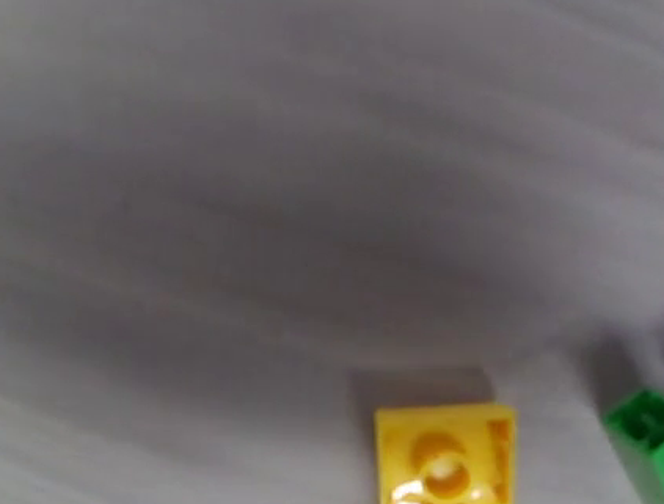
Operator: Work out how far the surface at (402,379) is from the camera's viewpoint. Answer in metres. Answer in JSON.
Robot: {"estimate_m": 0.154}
Operator: Give me the range from the camera to the surface at (427,485). Answer in metres. Answer in JSON.
Robot: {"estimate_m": 0.144}
Operator: The surface at (281,33) — depth? Answer in metres. Answer in JSON.
Robot: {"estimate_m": 0.151}
Operator: Estimate the distance between the camera and the surface at (175,273). Answer in metres. Answer in JSON.
Robot: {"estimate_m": 0.154}
Operator: How far is the surface at (427,485) located from the surface at (542,468)? Answer in metres. Answer in JSON.
Robot: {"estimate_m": 0.033}
